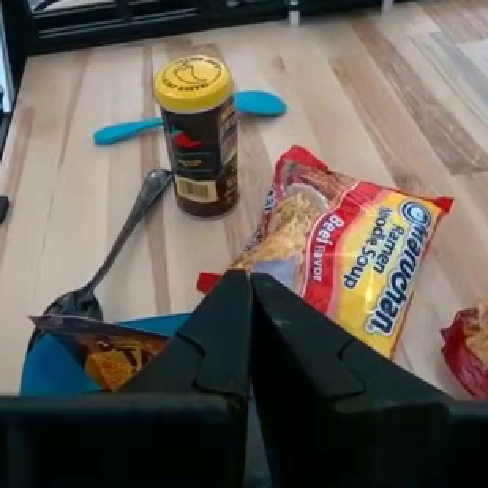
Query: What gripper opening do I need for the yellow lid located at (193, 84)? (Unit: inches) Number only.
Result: 1.9
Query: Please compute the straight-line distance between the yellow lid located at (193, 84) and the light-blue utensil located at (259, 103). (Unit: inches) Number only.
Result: 6.3
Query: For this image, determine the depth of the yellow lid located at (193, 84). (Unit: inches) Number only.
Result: 12.4
